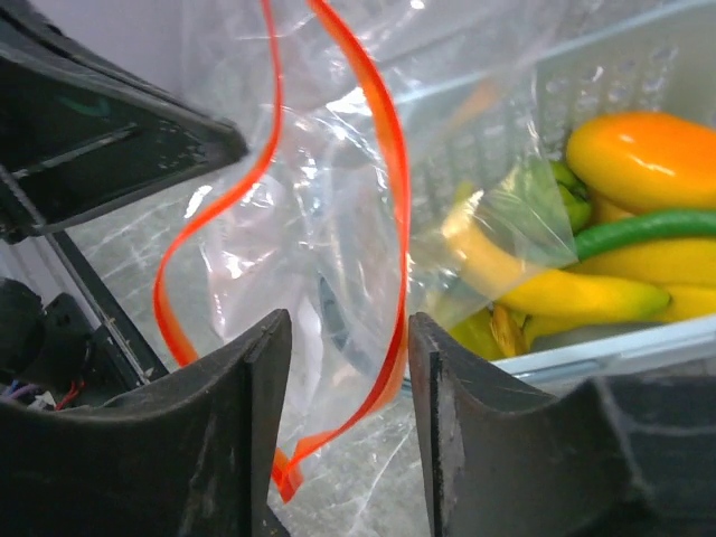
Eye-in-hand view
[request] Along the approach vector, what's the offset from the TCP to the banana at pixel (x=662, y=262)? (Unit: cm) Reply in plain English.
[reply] The approach-axis offset between the TCP and the banana at pixel (x=662, y=262) is 9.2 cm.
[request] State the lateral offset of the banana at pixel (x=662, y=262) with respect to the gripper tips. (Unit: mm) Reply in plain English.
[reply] The TCP must translate sideways to align with the banana at pixel (x=662, y=262), by 187 mm right.
